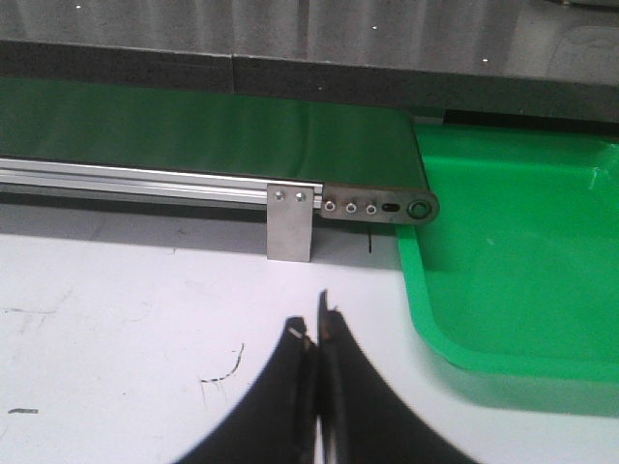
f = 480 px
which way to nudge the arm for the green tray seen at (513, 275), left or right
Right.
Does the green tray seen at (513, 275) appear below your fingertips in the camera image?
No.
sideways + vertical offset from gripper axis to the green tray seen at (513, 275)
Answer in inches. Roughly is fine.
6 in to the right and 4 in down.
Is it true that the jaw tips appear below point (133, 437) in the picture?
No.
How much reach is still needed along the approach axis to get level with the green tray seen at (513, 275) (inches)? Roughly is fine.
9 in.
